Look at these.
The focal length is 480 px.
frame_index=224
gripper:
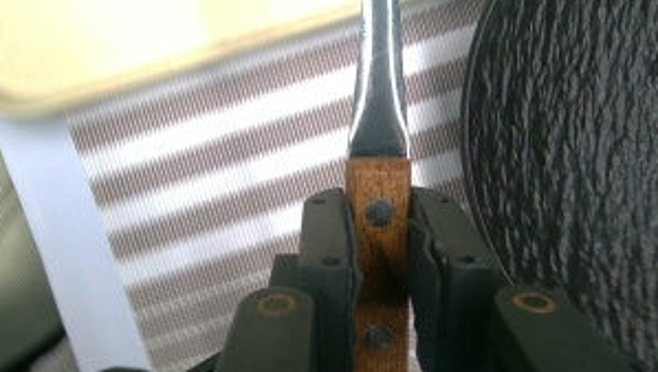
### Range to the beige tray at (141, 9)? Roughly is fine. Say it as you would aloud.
nineteen centimetres

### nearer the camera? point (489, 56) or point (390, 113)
point (390, 113)

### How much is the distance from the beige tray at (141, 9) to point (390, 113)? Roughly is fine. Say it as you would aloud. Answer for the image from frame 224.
fourteen centimetres

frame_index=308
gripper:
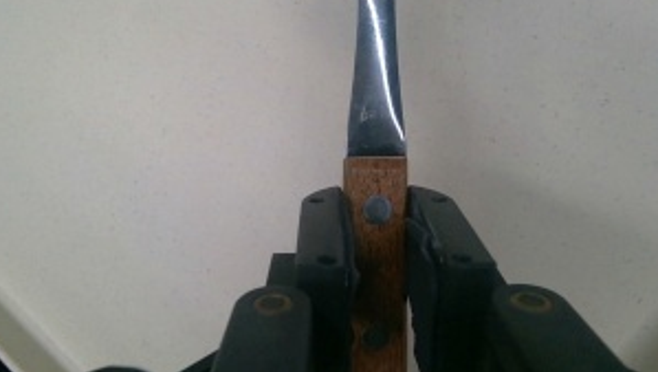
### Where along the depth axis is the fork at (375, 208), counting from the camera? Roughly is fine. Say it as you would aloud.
nine centimetres

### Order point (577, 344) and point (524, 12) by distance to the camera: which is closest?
point (577, 344)

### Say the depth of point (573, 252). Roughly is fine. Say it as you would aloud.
thirteen centimetres

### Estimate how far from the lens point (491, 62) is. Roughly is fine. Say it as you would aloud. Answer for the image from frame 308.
thirteen centimetres

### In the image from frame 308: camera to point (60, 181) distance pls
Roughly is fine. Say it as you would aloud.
eighteen centimetres

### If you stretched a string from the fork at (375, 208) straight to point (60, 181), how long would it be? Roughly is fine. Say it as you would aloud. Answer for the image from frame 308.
fourteen centimetres

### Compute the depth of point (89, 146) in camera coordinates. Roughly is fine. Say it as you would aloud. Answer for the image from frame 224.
nineteen centimetres

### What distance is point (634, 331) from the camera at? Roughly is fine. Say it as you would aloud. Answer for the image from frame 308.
twelve centimetres

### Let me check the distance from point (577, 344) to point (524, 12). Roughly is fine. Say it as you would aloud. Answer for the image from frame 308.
ten centimetres

